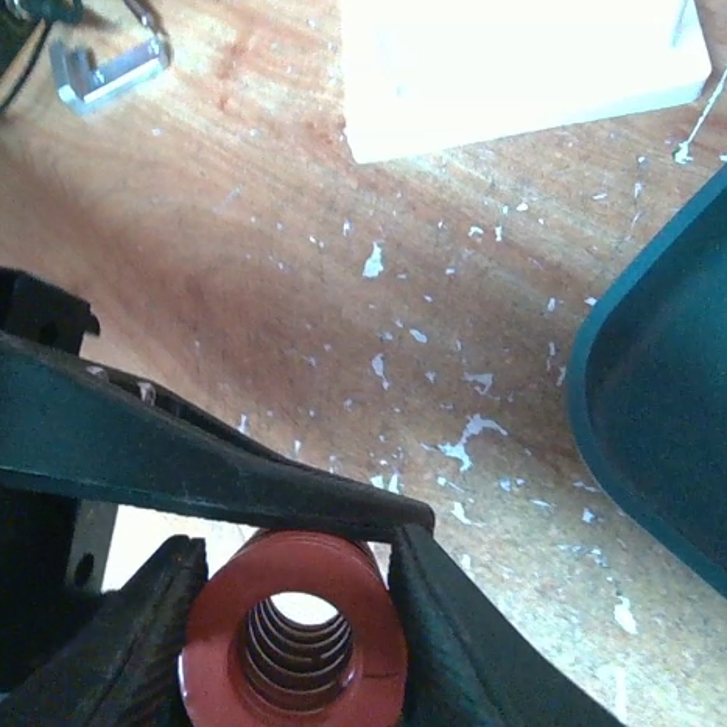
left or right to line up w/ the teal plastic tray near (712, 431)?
To grasp the teal plastic tray near (712, 431), the jaws have to slide right.
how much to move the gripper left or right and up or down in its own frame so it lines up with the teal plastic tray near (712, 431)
The alignment correction needed for the teal plastic tray near (712, 431) in gripper coordinates is 15.5 centimeters right and 5.7 centimeters down.
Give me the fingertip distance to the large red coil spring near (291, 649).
The gap from the gripper tips to the large red coil spring near (291, 649) is around 1.3 centimeters.
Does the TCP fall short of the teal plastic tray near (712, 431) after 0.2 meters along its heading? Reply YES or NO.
NO
